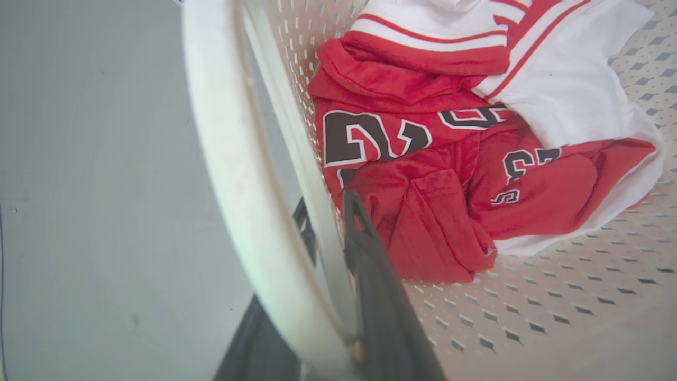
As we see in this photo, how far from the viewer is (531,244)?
0.20 m

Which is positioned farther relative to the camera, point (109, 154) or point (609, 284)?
point (109, 154)

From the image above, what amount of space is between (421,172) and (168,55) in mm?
418

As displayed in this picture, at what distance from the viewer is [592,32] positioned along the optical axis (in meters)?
0.18

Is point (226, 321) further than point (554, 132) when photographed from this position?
Yes

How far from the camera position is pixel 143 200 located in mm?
381

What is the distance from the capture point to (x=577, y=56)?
18.6 centimetres

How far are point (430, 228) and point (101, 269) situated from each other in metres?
0.47

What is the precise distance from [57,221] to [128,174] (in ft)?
0.47

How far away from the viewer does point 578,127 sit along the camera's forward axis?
190 millimetres

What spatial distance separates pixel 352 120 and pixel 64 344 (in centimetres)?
56.0

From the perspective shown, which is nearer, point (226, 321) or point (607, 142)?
point (607, 142)

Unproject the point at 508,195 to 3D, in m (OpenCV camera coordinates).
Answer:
(0.134, 0.010, 0.199)

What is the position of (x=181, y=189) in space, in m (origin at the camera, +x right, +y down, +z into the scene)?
(-0.228, 0.011, 0.379)

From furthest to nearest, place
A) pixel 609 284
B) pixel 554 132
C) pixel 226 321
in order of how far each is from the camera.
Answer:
pixel 226 321 → pixel 554 132 → pixel 609 284

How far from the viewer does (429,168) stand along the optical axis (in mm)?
206

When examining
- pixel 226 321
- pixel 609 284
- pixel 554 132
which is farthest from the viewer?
pixel 226 321

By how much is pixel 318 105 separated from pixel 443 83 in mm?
95

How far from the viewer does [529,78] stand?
18.9cm

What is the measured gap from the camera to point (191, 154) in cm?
38.4

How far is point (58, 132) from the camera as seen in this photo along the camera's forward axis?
39.6cm

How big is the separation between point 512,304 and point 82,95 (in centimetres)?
61.2

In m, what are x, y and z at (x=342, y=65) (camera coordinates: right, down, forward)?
(0.004, -0.083, 0.184)
